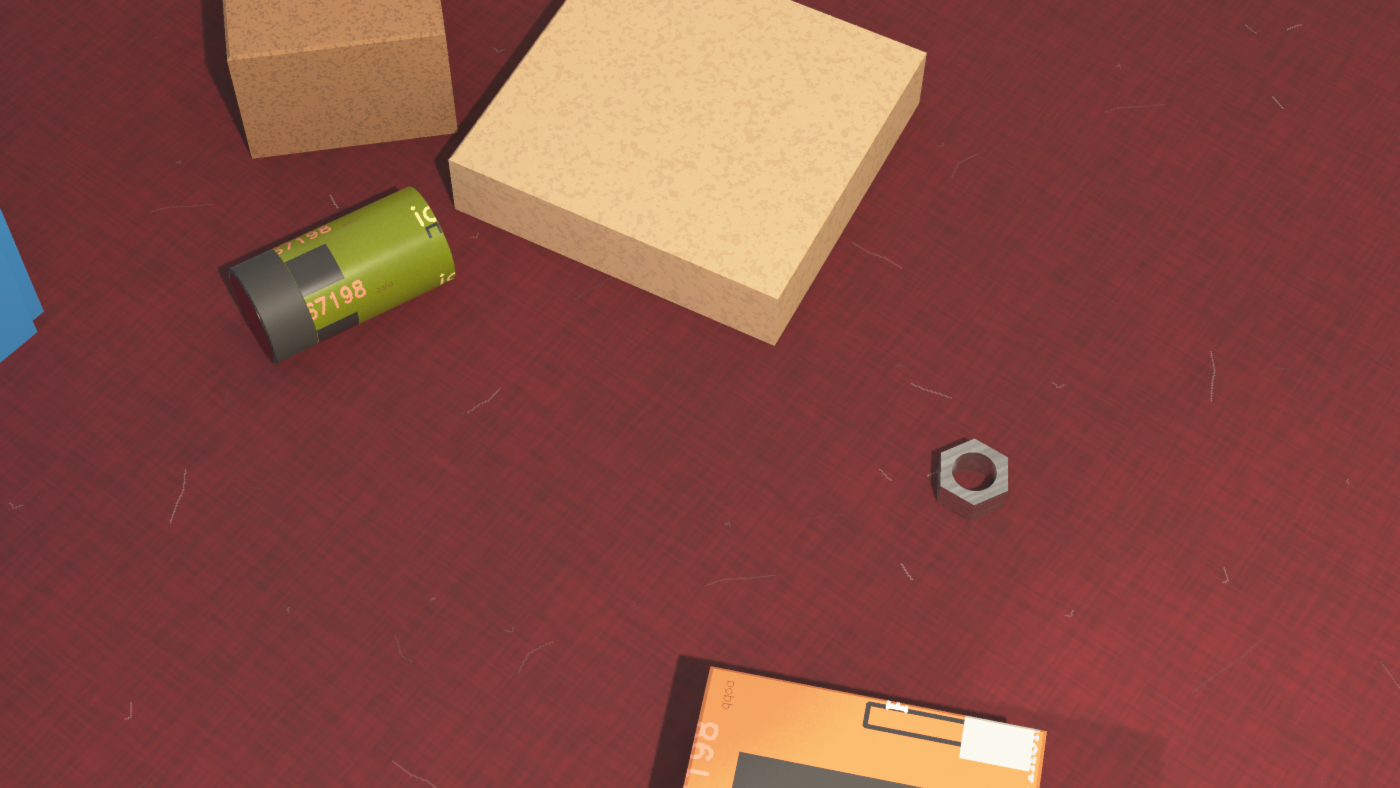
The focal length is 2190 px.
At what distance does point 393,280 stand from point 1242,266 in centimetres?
21.8

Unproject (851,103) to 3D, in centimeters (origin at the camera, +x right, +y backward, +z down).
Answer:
(3.9, -56.6, -7.5)

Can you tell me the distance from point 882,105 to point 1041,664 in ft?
0.503

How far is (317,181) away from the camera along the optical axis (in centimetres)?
57.8

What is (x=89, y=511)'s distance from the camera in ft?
1.719

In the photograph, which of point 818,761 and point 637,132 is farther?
point 637,132

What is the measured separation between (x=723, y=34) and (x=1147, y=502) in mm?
166

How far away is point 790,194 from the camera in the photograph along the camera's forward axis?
0.550 metres

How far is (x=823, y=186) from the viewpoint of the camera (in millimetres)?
552

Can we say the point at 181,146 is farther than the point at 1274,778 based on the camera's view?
Yes

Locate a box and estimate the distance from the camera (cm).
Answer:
[692, 146], 55.8 cm

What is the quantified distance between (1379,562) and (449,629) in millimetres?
221

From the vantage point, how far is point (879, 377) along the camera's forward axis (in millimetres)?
547

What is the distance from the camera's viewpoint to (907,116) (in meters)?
0.587

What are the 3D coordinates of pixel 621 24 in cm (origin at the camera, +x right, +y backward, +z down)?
(-2.1, -58.0, -9.8)

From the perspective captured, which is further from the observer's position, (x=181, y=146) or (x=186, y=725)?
(x=181, y=146)

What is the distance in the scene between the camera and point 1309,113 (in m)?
0.595

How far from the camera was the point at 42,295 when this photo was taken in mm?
558
